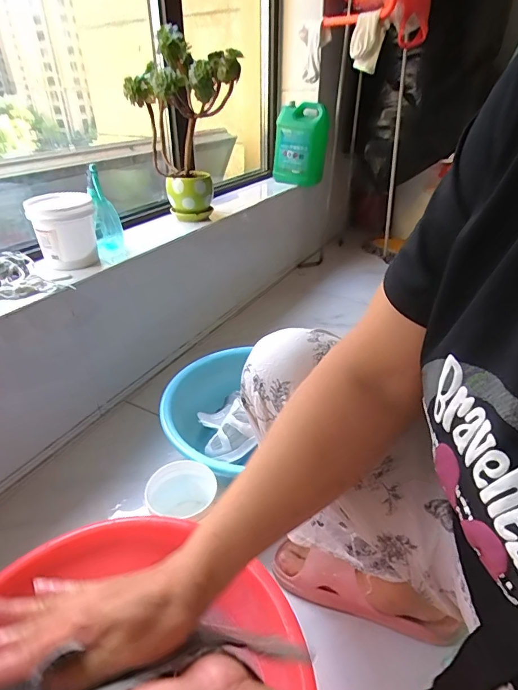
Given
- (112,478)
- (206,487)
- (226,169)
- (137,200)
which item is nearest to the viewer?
(206,487)

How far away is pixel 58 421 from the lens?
102.3cm

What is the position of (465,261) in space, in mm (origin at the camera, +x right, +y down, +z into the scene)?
(114, -46, 229)

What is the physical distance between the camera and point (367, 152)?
1.640 meters

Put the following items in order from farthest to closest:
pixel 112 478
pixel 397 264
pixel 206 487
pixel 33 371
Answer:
pixel 33 371 → pixel 112 478 → pixel 206 487 → pixel 397 264

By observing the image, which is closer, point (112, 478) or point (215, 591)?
point (215, 591)

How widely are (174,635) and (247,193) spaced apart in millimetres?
1458

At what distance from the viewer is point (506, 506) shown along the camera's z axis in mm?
195

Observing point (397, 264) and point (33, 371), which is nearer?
point (397, 264)

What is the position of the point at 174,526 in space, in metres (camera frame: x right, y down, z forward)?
(-0.116, 0.249, 0.569)

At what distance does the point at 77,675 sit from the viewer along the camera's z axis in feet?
0.852

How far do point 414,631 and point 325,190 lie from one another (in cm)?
147.9

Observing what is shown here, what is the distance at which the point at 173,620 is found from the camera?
281 mm

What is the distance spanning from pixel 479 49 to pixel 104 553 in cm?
181.2

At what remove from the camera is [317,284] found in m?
1.621

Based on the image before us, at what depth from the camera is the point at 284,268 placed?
1623 millimetres

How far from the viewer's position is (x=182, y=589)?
0.293 m

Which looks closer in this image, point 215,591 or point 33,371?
point 215,591

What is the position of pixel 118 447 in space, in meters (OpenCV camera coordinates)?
(-0.301, 0.220, 0.887)

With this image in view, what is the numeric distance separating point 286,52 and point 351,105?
0.298m

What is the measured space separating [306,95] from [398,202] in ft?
1.894

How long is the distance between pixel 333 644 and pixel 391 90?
5.595 feet

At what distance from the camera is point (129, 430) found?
0.931m
